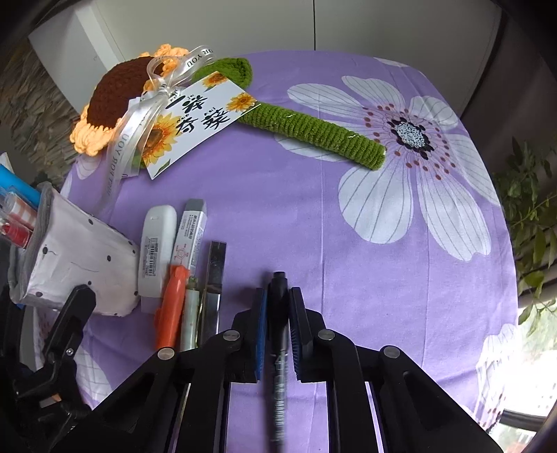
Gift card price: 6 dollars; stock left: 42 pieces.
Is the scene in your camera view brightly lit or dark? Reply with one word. Bright
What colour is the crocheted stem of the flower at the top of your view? The crocheted stem is green.
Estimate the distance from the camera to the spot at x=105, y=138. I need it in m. 0.170 m.
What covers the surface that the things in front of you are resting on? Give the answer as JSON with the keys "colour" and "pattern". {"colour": "purple", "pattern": "large white flowers"}
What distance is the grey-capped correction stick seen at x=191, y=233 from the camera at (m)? 0.138 m.
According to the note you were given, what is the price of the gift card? The gift card's price is 6 dollars.
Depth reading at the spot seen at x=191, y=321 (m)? 0.117 m.
